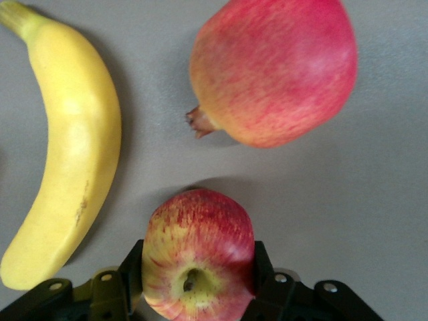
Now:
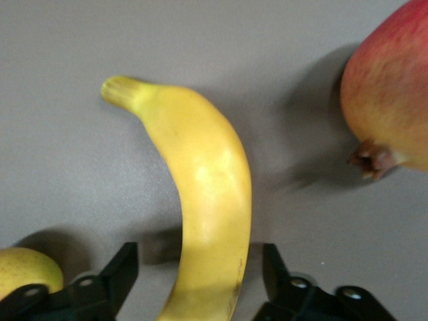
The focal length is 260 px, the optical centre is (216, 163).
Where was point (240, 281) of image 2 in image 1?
[87, 197]
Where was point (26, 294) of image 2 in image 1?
on the gripper
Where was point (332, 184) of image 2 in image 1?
[196, 140]
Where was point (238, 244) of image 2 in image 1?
[86, 168]
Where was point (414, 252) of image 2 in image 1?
[252, 207]
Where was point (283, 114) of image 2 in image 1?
[163, 70]
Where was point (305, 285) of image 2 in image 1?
on the gripper
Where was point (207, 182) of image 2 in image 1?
[65, 114]
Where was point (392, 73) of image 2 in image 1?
[198, 50]
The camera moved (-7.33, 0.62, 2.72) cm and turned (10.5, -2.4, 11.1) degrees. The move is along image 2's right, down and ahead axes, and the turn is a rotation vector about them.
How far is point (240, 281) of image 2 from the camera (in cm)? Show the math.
In image 1: (87, 197)
Lens distortion: small
With the camera's turn undone = (87, 197) rotated by (-10.5, 2.4, -11.1) degrees = (108, 270)
Disparity in x = 108 - 240 = -132 px
Pixels from centre = 108 - 216 = -108 px
Depth = (focal length × move right - pixels from centre × move ahead) / disparity = (260 × (-7.33) - (-108) × 2.72) / (-132) = (-1905.8 - (-293.76)) / (-132) = -1612.04 / (-132) = 12.2 cm
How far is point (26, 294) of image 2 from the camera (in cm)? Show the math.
In image 1: it moves with the camera, so can't triangulate
Estimated depth ≈ 9.8 cm
